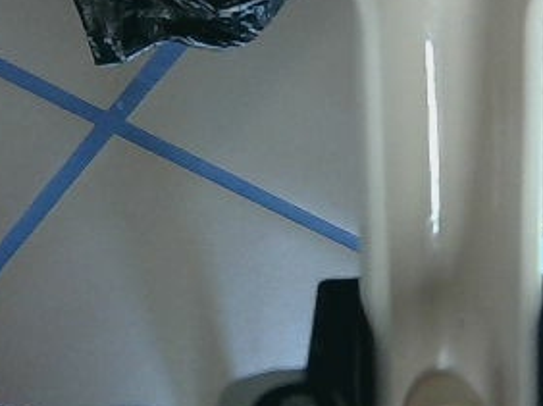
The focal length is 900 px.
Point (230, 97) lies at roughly 43.2 centimetres from the camera.
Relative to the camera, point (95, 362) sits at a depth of 56.7 centimetres.
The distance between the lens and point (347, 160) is 46.1 centimetres.
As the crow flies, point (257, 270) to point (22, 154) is 14.2 centimetres.
